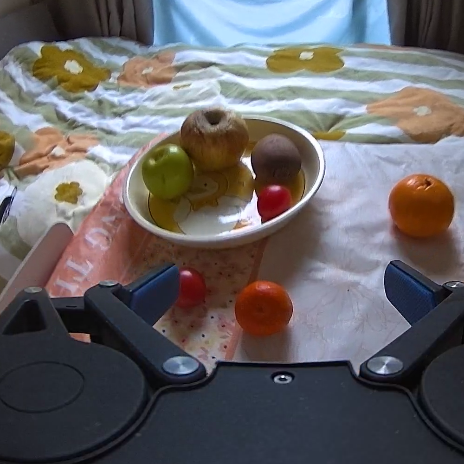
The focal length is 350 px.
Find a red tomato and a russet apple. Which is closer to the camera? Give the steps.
Red tomato: pixel (274, 202), depth ≈ 29.8 cm
Russet apple: pixel (215, 138), depth ≈ 33.2 cm
Compare the depths: 29.8 < 33.2
Answer: red tomato
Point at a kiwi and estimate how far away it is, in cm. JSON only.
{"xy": [276, 157], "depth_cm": 33.1}
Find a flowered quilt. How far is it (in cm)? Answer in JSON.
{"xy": [290, 88], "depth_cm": 96.9}
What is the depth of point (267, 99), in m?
0.94
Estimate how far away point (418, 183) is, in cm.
27.8
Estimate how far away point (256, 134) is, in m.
0.40
